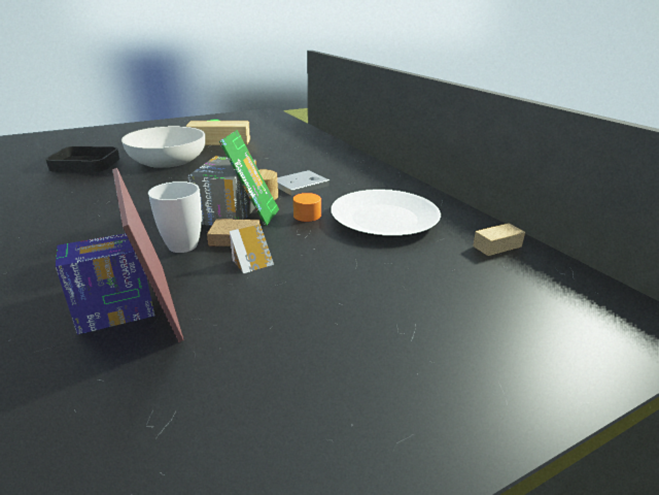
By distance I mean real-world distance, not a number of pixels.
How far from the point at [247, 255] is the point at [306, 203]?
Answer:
166 millimetres.
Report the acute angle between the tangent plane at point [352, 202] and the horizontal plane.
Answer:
22 deg.
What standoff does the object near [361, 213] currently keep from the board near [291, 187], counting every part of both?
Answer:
89 millimetres.
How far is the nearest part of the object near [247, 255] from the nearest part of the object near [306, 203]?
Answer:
120 millimetres.
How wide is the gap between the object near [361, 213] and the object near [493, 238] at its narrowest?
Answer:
67 millimetres.
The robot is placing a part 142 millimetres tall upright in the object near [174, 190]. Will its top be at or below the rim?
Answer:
No.
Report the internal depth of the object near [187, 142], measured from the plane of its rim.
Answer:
49 millimetres.
